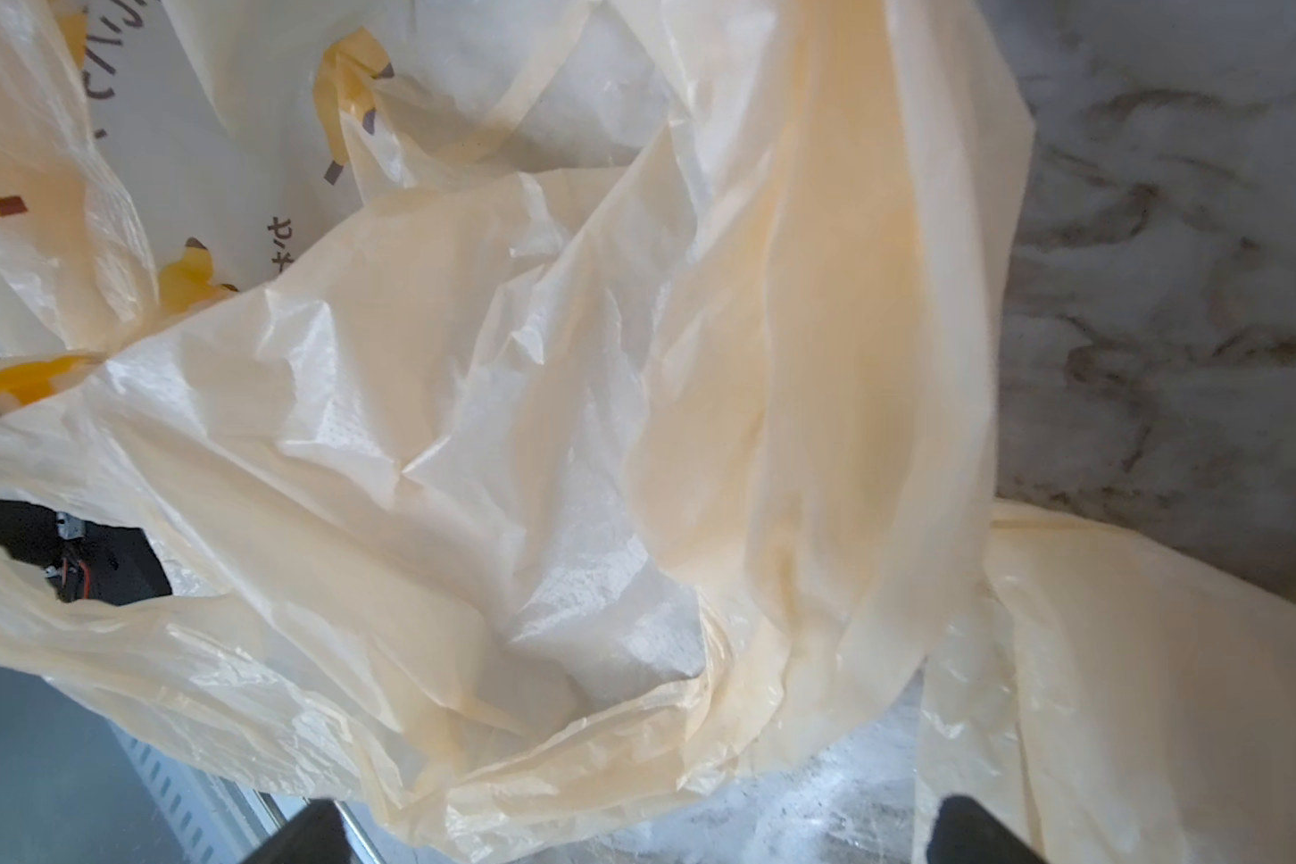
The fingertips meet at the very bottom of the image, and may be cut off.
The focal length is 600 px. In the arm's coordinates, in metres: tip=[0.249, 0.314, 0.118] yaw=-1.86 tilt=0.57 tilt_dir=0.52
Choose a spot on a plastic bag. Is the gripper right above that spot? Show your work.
Plastic bag: at (551, 475)
Spot straight below the gripper: (782, 640)
Error right in the picture: about -0.058 m
Error up in the picture: about 0.047 m
Picture right, in the arm's axes = (cos(yaw), sin(yaw)) = (cos(-1.86), sin(-1.86)) = (-0.285, -0.958)
Picture up, in the arm's axes = (-sin(yaw), cos(yaw)) = (0.958, -0.285)
Move = error right * picture right + error up * picture up = -0.058 * (-0.285, -0.958) + 0.047 * (0.958, -0.285) = (0.062, 0.042) m
Goal = tip + move = (0.249, 0.314) + (0.062, 0.042) = (0.311, 0.356) m
Length of the move = sqrt(0.062^2 + 0.042^2) = 0.075 m
Lined up (within 0.02 m)? 0.075 >= 0.02, so no
